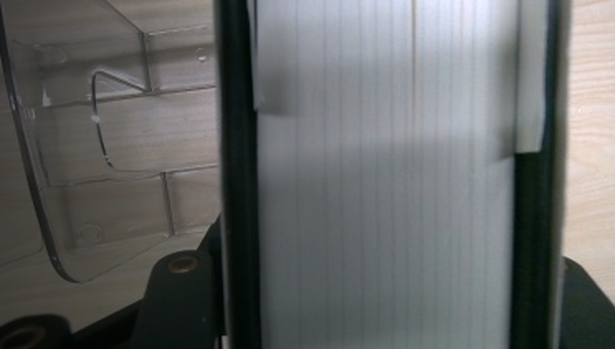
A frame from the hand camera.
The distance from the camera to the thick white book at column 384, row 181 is 57mm.
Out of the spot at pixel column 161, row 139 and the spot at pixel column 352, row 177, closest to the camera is the spot at pixel column 352, row 177.
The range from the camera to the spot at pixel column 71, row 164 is 250mm.
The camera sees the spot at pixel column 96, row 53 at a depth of 248mm.
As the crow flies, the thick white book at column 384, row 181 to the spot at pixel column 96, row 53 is 261mm.
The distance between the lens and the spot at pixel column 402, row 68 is 56mm.
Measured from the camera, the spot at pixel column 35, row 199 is 129mm away.
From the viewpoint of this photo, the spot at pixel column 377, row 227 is 57mm away.
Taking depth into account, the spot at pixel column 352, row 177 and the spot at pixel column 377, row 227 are 9mm apart.
